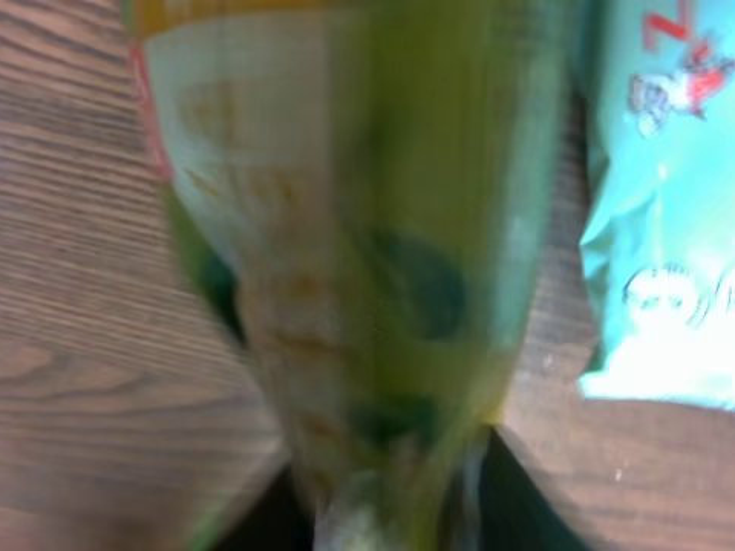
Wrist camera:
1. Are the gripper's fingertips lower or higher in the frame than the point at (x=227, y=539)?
Higher
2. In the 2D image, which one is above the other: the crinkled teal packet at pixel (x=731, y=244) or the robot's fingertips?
The crinkled teal packet at pixel (x=731, y=244)
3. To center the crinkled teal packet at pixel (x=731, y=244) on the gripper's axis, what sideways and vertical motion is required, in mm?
Right 59 millimeters and up 40 millimeters
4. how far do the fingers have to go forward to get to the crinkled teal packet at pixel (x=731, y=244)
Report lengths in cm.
Around 0.8 centimeters
